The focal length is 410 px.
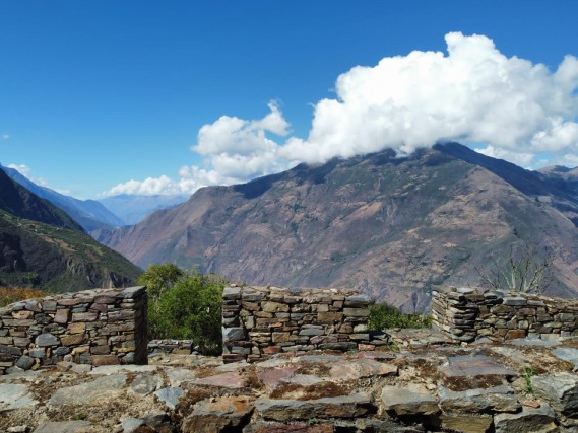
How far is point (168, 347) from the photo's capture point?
52.6 feet

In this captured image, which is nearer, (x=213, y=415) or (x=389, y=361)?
(x=213, y=415)

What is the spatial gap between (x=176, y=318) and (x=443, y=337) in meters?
16.4

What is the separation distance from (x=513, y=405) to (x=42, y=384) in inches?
232

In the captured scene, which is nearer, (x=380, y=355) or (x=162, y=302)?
(x=380, y=355)

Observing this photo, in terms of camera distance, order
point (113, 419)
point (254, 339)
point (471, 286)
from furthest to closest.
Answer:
point (471, 286)
point (254, 339)
point (113, 419)

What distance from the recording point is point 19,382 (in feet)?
18.4

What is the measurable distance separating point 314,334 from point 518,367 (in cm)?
462

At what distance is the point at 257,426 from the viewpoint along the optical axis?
4528 millimetres

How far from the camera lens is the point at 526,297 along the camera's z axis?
34.3ft

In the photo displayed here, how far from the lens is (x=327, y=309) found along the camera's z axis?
30.7 ft

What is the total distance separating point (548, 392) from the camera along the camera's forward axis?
15.8 feet

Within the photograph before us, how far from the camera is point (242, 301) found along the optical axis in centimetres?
929

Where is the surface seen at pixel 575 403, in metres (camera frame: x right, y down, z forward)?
(3.22, 2.11, 4.70)

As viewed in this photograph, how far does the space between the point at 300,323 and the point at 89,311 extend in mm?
4701

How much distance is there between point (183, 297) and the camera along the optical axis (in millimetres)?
23425

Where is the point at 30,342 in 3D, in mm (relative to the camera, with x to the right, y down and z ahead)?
(-5723, 2803, 9073)

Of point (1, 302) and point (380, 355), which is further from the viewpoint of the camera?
point (1, 302)

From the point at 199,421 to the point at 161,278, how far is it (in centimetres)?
3927

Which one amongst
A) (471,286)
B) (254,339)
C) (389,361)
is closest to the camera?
(389,361)

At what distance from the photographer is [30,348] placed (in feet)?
29.7

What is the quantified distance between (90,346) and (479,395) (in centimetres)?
802

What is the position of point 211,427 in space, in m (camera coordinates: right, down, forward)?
(-0.85, 2.33, 4.54)
